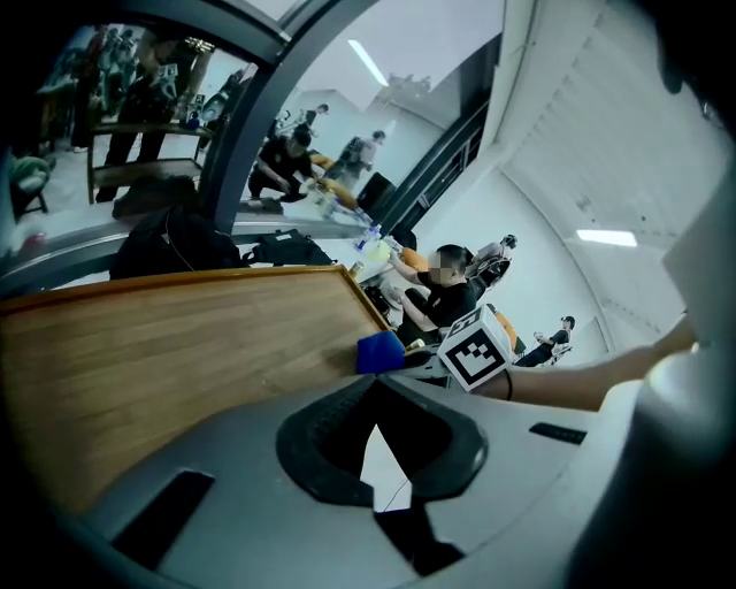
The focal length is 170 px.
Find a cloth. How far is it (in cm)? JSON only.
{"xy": [378, 351], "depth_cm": 27.6}
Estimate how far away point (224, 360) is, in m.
0.161
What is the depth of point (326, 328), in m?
0.293
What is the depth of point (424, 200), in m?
2.095
